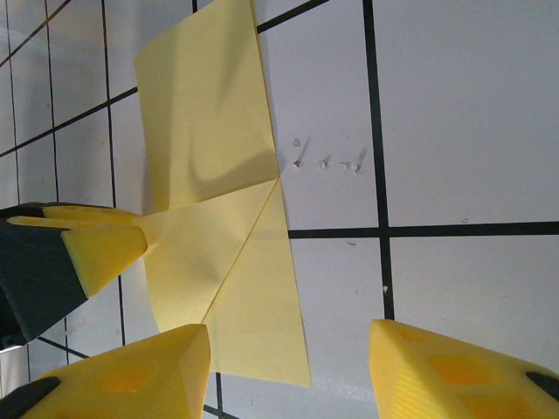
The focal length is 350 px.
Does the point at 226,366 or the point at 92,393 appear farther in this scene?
the point at 226,366

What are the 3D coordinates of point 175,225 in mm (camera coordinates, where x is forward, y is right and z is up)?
(209, -63, -8)

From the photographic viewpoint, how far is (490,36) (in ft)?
0.363

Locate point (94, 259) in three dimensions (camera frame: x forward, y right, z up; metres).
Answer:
(0.166, -0.089, -0.023)

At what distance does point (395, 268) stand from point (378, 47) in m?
0.085

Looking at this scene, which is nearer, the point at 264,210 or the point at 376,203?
the point at 376,203

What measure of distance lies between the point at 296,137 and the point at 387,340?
0.102 metres

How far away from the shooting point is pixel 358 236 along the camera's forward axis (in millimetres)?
140

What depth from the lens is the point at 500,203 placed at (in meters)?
0.111

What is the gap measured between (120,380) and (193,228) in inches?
5.24

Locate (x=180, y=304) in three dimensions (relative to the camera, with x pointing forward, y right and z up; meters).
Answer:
(0.210, -0.060, -0.056)

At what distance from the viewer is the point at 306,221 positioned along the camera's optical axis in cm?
15.5

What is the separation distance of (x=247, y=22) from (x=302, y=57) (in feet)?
0.133

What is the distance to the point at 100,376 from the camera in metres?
0.068

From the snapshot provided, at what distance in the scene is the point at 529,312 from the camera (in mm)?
107

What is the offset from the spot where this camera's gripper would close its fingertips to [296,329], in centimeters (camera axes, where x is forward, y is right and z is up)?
(6.6, 0.6, -1.9)

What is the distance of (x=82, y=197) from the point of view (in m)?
0.282

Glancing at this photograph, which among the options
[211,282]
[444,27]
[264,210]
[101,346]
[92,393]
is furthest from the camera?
[101,346]

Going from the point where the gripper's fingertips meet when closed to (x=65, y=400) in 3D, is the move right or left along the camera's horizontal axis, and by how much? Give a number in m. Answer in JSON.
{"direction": "left", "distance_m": 0.039}

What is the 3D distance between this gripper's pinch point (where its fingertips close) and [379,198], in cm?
6.8

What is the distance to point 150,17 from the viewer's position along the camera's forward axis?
218 millimetres

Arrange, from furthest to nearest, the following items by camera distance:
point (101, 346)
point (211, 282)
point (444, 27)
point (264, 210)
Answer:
point (101, 346)
point (211, 282)
point (264, 210)
point (444, 27)

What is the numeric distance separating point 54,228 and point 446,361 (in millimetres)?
172

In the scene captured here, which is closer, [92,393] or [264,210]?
[92,393]

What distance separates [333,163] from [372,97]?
0.030 m

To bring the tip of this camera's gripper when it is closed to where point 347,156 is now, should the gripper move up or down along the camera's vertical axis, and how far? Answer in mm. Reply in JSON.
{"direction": "up", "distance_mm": 58}

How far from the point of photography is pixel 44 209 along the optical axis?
19.9 cm
